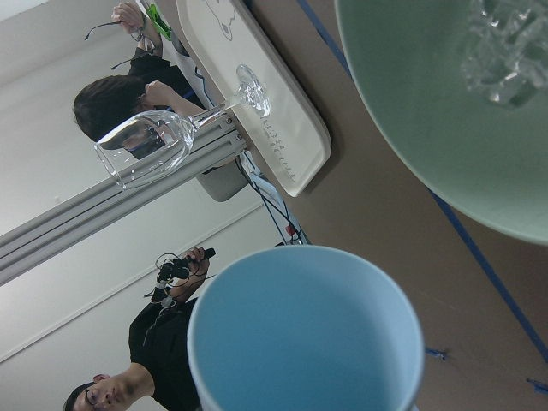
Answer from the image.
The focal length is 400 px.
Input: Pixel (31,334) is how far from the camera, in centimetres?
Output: 227.0 cm.
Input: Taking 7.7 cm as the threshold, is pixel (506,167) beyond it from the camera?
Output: Yep.
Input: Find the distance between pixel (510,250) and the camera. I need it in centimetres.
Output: It's 24.1 cm away.
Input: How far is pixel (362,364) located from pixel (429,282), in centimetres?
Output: Somewhere around 21.6 cm.
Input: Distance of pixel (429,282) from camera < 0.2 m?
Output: Nope.
